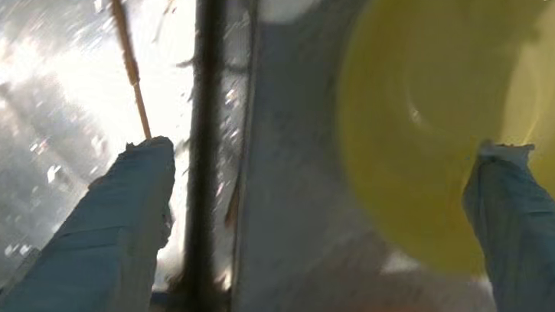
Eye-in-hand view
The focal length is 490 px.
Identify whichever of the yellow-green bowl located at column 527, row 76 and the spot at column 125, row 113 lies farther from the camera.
Farther: the spot at column 125, row 113
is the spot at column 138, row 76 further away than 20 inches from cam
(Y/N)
N
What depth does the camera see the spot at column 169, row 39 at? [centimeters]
The depth is 37 centimeters.
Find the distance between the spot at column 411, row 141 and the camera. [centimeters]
Close to 19 centimeters.
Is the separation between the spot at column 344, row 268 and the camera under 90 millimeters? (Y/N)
N
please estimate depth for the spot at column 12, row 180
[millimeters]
391 millimeters, roughly.
